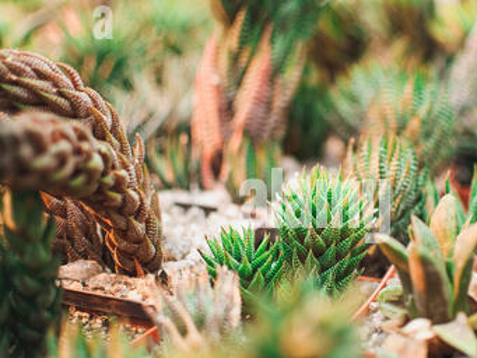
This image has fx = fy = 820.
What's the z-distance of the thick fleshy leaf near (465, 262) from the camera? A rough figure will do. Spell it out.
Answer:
twelve inches
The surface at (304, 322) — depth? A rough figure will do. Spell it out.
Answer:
ten inches
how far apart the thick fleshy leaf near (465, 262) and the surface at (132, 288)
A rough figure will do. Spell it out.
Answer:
six inches
